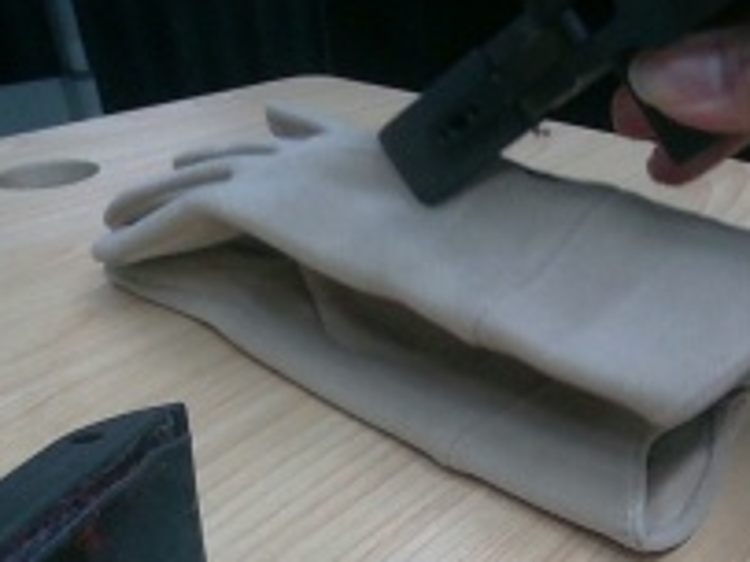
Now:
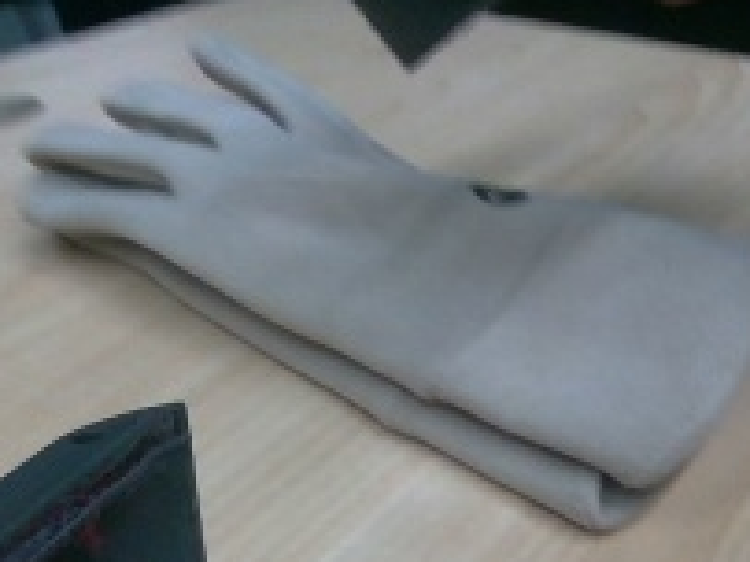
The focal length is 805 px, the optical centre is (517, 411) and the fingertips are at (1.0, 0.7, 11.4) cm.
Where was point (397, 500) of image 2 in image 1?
[436, 530]
